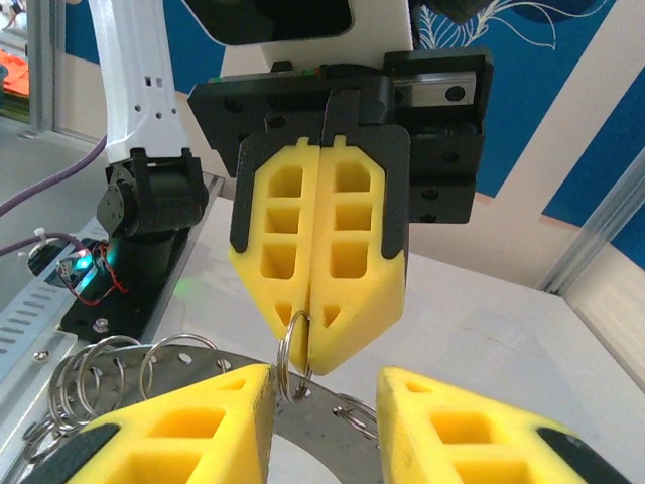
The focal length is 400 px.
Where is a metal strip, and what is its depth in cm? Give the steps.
Location: (623, 201)
Edge pixels: (590, 217), (615, 236)
Size in the image = sqrt((615 - 590)^2 + (236 - 217)^2) = 31 px
Real size ≈ 5.7 cm
Depth = focal length * real size / size in the image = 400 * 5.7 / 31 = 73.5 cm
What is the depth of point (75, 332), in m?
0.348
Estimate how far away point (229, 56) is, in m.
0.608
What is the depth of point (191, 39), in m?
0.594
